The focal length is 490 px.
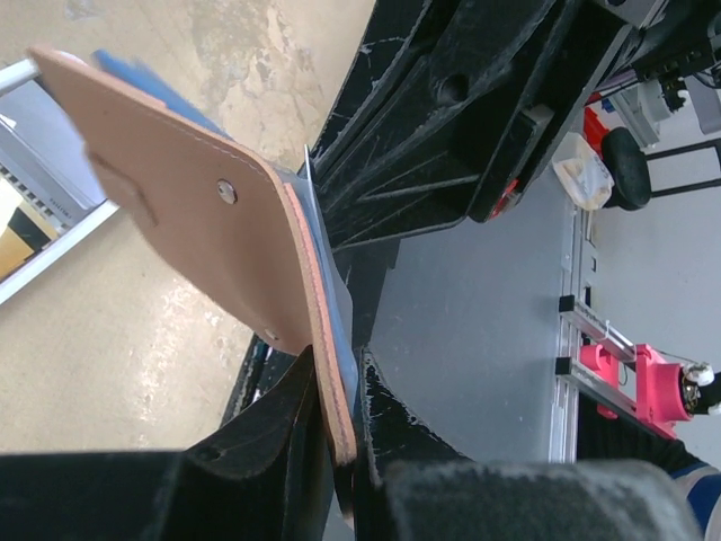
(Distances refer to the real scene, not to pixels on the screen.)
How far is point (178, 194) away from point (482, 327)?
0.584 meters

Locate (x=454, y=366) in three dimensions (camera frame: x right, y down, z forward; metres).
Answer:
(0.119, 0.122, 0.612)

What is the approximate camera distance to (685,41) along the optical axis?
214mm

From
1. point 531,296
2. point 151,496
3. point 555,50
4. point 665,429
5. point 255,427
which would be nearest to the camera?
point 151,496

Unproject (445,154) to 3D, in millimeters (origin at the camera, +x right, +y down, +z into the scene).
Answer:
(30, -40, 168)

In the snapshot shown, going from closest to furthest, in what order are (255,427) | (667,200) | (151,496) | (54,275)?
(151,496) < (255,427) < (54,275) < (667,200)

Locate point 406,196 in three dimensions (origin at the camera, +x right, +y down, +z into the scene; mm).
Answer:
(16, -26, 172)

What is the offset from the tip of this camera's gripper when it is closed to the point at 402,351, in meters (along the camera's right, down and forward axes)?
(0.055, 0.067, 0.407)

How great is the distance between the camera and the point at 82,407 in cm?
34.1

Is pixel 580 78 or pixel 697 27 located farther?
pixel 697 27

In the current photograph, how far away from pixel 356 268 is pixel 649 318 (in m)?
2.288

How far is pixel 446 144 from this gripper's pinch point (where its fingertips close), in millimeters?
79

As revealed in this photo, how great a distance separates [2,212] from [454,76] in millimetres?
304

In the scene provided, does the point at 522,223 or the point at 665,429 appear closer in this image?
the point at 522,223

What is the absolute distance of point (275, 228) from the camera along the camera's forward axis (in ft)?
0.374

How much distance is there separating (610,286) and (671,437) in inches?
67.29

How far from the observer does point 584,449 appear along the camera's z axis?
3.096ft

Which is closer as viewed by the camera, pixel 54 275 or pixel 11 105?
pixel 11 105

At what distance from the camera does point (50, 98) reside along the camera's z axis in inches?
13.13

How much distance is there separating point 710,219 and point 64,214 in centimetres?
283.7

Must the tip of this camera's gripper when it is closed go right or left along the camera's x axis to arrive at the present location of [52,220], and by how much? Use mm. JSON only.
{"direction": "left", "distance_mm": 199}

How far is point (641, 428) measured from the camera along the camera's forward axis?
934mm

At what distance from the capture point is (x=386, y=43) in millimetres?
143

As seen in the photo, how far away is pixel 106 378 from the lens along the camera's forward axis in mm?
355

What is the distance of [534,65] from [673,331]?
8.340 feet

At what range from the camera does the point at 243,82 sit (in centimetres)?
48.7

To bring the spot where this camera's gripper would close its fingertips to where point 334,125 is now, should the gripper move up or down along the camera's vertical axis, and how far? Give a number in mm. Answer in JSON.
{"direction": "up", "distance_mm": 70}
